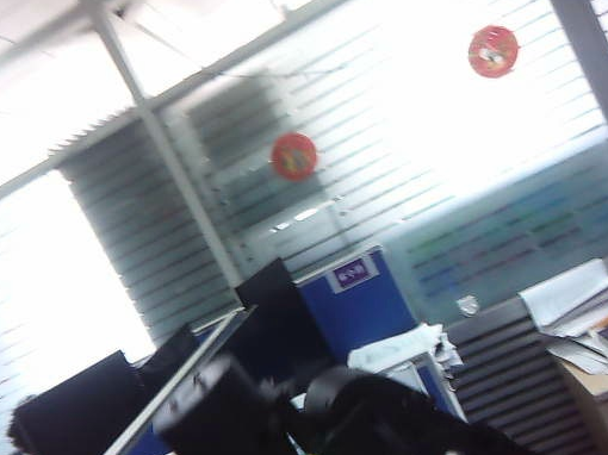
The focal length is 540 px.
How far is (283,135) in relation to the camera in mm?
1899

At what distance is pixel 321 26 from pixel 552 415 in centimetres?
151.2

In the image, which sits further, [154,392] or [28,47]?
[28,47]

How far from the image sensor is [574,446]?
1.812 metres

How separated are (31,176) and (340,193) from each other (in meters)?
1.139

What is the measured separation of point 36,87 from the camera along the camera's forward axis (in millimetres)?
2731

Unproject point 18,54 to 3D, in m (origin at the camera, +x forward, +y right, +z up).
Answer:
(1.958, -1.032, 0.627)

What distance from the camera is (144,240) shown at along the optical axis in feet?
6.487

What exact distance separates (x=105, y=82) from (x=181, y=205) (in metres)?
1.230

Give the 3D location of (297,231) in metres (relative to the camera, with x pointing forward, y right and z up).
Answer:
(1.916, -0.023, -0.015)

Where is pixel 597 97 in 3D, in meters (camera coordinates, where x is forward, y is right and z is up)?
(1.752, 0.923, 0.410)

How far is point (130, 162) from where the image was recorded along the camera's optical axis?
1.964 meters

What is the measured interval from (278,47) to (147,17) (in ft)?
3.814

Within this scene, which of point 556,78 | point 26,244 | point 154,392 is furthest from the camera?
point 26,244

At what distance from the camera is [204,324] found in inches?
77.71

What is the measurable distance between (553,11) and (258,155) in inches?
41.35

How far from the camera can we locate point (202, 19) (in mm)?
3018

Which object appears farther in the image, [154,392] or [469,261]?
[469,261]

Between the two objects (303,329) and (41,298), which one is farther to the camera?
(41,298)

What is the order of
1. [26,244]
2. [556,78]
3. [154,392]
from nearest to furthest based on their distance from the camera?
[154,392]
[556,78]
[26,244]

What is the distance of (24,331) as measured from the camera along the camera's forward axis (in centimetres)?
205.7

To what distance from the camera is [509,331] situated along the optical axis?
181.2cm

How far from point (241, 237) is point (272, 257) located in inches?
5.29
